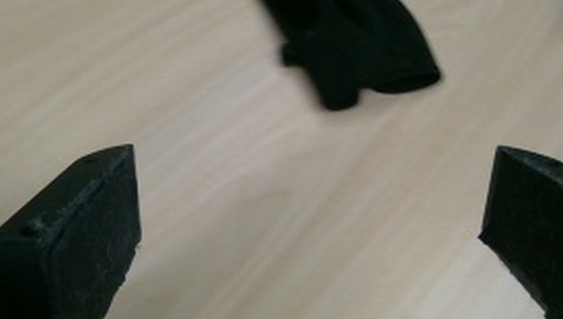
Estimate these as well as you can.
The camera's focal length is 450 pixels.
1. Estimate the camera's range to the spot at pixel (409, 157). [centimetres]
Approx. 26.6 cm
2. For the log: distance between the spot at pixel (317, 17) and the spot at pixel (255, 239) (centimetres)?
Approx. 14.0 cm
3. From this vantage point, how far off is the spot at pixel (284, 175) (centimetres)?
Approx. 24.8 cm
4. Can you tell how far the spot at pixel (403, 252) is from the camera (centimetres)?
Approx. 24.1 cm
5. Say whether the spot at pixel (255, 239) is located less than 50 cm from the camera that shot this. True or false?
True
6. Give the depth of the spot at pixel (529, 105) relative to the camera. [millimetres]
Approx. 297 mm
